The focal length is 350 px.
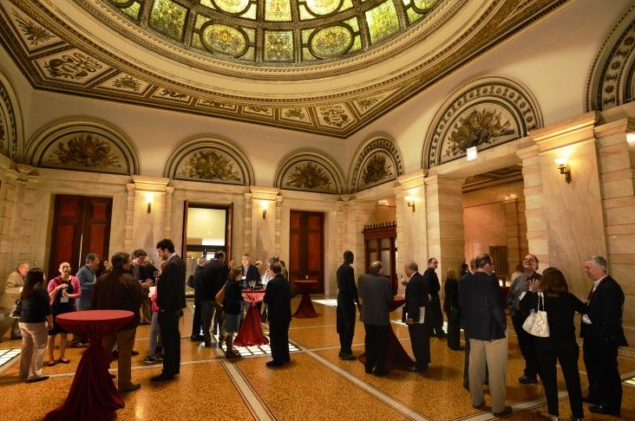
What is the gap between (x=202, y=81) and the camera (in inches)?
429

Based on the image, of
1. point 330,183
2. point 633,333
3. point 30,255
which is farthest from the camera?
point 330,183

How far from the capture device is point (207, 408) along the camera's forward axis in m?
3.56

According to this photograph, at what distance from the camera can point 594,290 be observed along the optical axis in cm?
365

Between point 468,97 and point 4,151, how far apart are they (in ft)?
40.6

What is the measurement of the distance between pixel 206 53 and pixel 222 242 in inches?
263

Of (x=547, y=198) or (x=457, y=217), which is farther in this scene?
(x=457, y=217)

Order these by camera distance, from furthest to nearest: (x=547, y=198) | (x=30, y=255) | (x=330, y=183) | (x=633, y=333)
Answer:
1. (x=330, y=183)
2. (x=30, y=255)
3. (x=547, y=198)
4. (x=633, y=333)

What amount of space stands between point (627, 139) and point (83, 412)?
8.81 meters

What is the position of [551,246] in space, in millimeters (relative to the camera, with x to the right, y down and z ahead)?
(4690, 726, 7079)

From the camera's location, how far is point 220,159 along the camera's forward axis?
1296cm

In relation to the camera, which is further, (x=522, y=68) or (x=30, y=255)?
(x=30, y=255)

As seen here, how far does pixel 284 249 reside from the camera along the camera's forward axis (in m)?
13.3

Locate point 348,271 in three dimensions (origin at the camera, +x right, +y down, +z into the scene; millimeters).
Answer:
(497, 997, 5685)

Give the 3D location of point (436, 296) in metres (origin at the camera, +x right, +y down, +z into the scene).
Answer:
(2.27, 1.65, 6.67)

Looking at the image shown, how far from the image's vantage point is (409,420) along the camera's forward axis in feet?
11.0

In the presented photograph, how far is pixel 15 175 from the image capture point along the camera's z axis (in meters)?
9.63

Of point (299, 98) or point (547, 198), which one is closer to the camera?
point (547, 198)

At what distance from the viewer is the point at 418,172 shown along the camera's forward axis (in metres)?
10.7

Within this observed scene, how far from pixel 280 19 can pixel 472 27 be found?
6041mm

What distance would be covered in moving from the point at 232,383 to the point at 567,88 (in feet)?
26.8

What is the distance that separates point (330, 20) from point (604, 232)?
9.29 m

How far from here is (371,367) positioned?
4.77 m
